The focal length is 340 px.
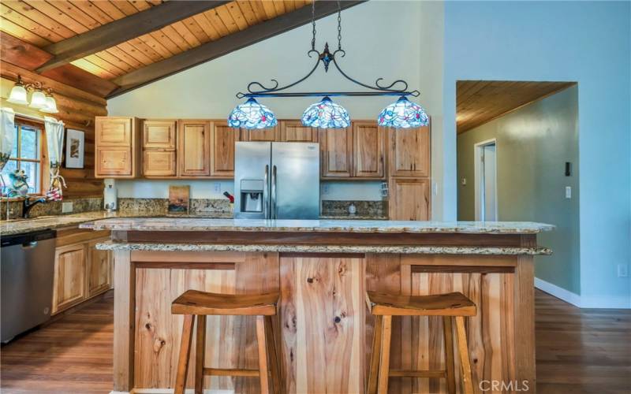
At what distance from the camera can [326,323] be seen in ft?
5.95

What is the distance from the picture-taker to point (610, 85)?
131 inches

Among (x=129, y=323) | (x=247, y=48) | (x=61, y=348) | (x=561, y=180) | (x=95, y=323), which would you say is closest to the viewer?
(x=129, y=323)

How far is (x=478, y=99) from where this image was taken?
13.2 feet

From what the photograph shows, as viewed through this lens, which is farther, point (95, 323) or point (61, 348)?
point (95, 323)

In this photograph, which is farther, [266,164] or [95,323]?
[266,164]

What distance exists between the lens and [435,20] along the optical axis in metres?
3.69

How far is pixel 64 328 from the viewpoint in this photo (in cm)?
290

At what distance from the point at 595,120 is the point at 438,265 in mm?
2848

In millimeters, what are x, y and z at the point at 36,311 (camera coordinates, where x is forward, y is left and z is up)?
(2756, 2281, -939)

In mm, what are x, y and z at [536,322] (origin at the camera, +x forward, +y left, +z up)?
(2986, -1961, -1115)

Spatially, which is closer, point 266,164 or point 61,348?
point 61,348

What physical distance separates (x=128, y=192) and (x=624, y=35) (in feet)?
19.5

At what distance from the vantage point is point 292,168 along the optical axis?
12.3 feet

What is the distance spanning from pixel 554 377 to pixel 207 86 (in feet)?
15.2

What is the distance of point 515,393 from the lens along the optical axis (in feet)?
5.71

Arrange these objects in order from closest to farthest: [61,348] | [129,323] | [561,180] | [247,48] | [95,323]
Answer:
[129,323]
[61,348]
[95,323]
[561,180]
[247,48]

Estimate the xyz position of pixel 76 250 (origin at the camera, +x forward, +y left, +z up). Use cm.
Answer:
(323, 230, -51)

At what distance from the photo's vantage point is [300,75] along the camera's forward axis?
454 cm

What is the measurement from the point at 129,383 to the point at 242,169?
2349 mm

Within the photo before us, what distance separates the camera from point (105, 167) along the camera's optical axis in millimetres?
4094

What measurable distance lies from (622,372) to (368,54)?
13.4ft

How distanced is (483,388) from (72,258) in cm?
351
